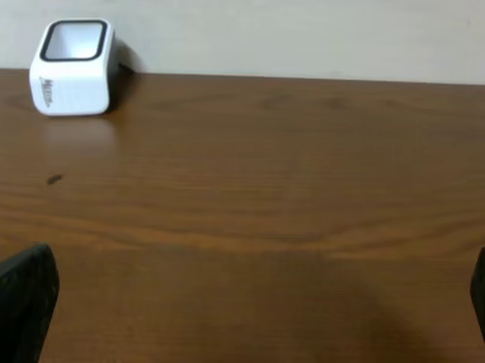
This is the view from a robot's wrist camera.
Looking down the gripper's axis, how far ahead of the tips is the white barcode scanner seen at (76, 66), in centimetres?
38.9

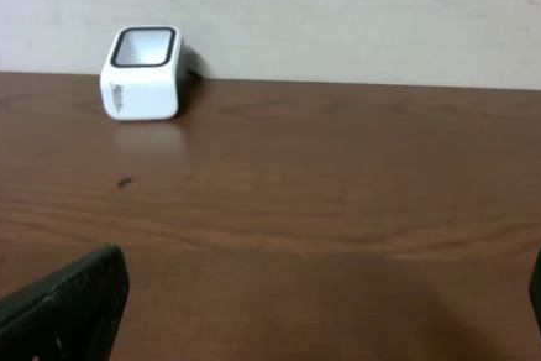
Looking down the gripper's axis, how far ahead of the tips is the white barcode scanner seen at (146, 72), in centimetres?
38.9

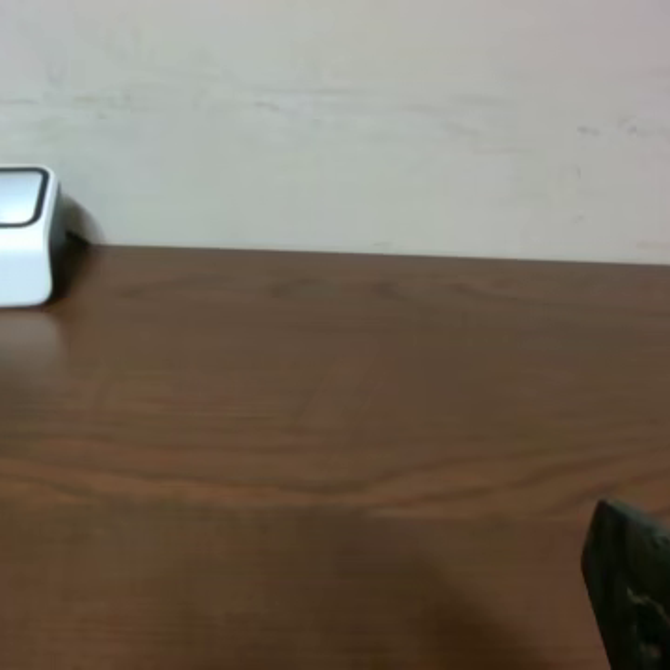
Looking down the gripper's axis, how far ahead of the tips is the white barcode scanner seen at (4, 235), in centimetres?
38.9

